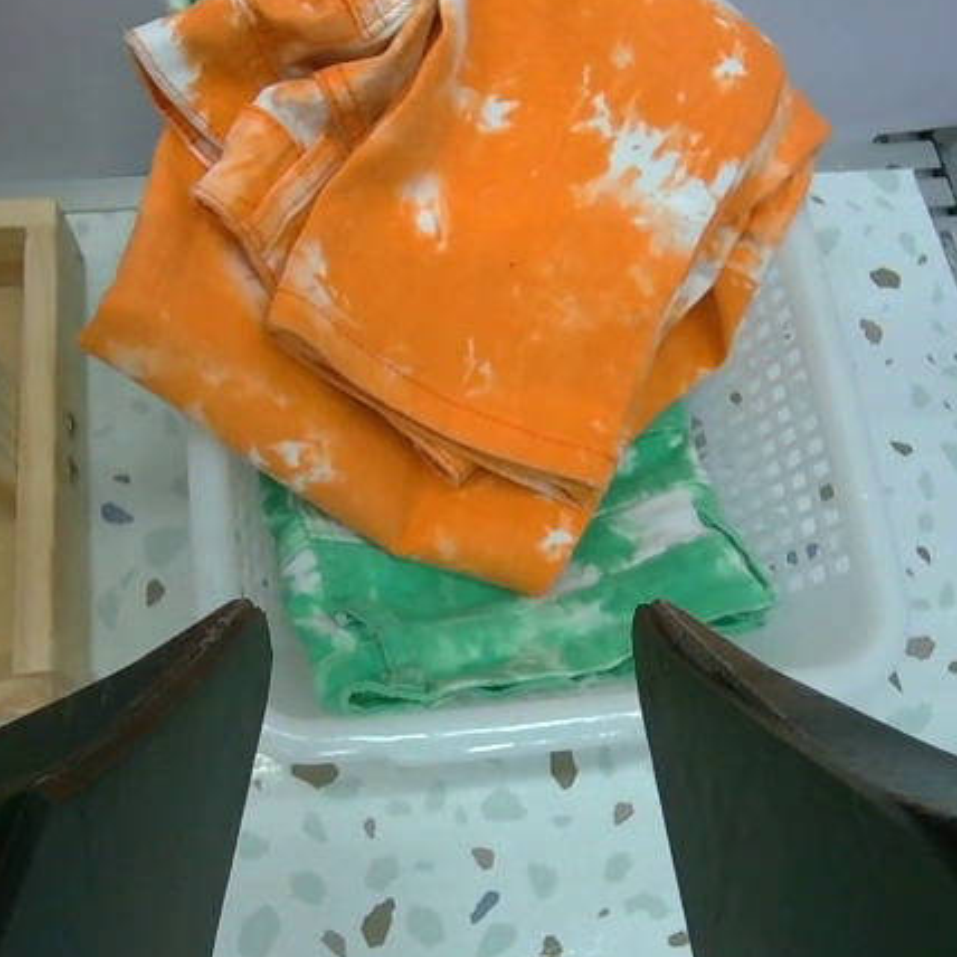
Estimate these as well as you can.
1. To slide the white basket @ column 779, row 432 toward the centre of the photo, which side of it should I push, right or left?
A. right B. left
A
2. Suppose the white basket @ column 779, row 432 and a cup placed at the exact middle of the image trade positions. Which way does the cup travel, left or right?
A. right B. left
A
